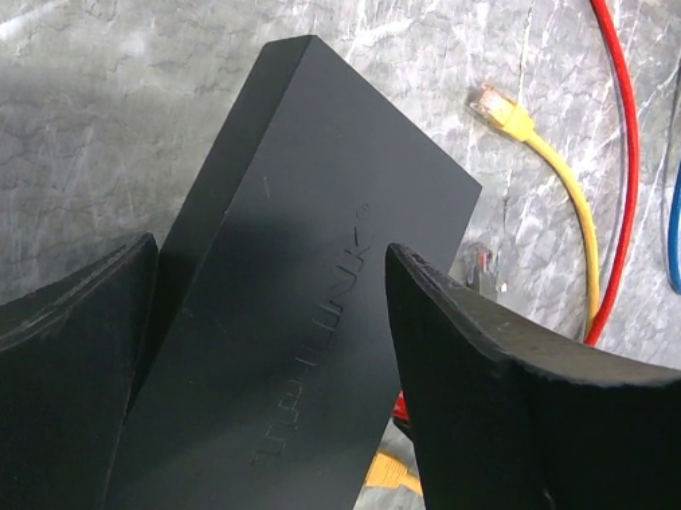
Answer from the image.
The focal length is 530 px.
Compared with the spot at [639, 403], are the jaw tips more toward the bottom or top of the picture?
The jaw tips are nearer the top of the picture than the spot at [639, 403].
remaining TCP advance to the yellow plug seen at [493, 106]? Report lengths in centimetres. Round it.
Close to 10 cm.
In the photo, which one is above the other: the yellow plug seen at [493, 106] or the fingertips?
The yellow plug seen at [493, 106] appears above the fingertips in the photo.
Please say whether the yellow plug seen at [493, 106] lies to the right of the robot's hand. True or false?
true
